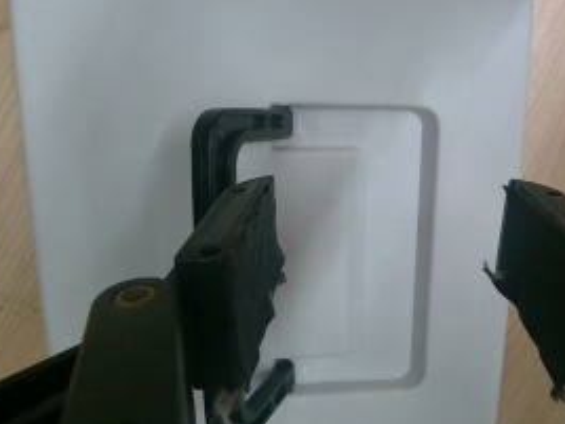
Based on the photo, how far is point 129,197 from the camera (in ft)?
0.557

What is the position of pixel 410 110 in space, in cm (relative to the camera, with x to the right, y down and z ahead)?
(4.6, -3.7, 16.0)

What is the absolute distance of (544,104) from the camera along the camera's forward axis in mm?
177

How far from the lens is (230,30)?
0.154 m

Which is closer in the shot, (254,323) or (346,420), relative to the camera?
(254,323)

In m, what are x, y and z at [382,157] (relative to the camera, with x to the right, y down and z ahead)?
(0.037, -0.020, 0.165)

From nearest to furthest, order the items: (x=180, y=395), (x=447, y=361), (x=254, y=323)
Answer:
(x=180, y=395)
(x=254, y=323)
(x=447, y=361)

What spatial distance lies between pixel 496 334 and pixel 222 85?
0.470 feet

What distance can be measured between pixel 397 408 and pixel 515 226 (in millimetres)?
121

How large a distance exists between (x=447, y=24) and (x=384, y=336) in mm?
121

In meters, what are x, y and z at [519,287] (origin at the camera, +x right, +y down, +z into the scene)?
(0.050, 0.016, 0.090)

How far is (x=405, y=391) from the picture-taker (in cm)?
18.5

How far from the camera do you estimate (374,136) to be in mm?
163

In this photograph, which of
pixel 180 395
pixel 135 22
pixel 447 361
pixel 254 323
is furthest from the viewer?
pixel 447 361

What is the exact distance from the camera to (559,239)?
0.077 metres

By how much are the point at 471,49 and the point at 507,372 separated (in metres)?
0.149

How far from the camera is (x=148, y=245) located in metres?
0.174

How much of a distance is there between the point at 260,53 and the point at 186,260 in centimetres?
10.0

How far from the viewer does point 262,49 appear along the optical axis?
0.509 feet

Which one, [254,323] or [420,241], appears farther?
[420,241]

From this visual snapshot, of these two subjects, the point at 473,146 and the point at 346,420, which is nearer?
the point at 473,146

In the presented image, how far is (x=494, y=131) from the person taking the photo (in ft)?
0.519
